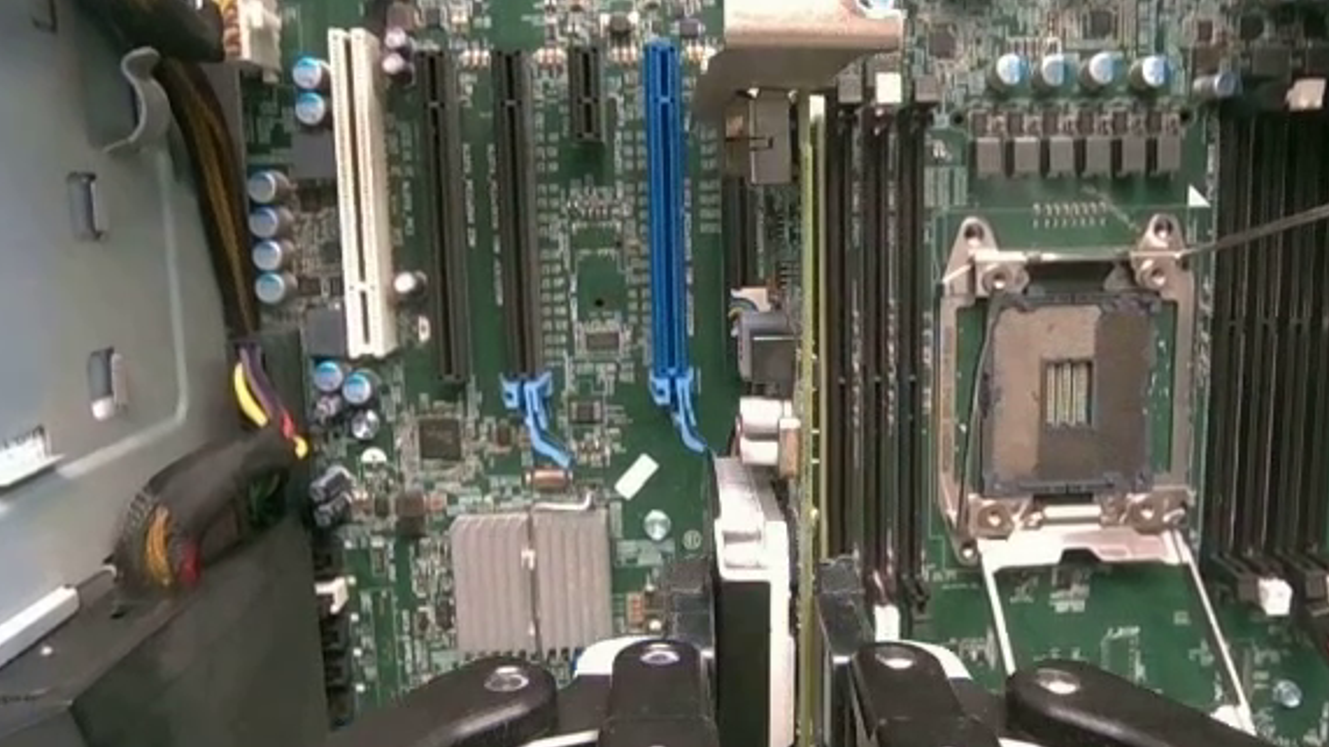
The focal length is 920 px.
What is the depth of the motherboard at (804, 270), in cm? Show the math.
Actual size ≈ 27.1 cm
Edge pixels: (260, 252), (1213, 284)
Size in pixels = √((1213 - 260)² + (284 - 252)²) = 954 px
Depth = focal length · actual size / size in pixels = 920 · 27.1 / 954 = 26.1 cm
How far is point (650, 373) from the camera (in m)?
0.261
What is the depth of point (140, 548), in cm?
19.2
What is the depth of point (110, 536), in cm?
19.7
